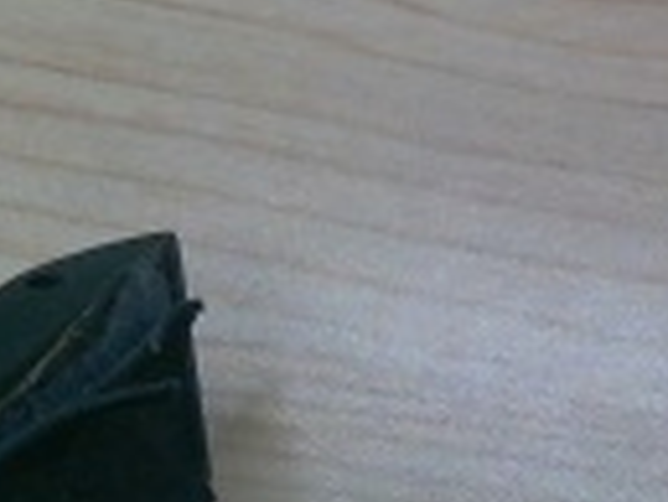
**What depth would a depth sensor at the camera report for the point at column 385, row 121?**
11.5 centimeters

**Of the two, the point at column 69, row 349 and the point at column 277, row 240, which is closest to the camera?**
The point at column 69, row 349

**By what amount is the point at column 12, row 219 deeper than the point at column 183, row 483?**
2.5 centimeters

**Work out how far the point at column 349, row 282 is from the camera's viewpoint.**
10.8 centimeters

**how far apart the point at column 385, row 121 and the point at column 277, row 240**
1.6 centimeters

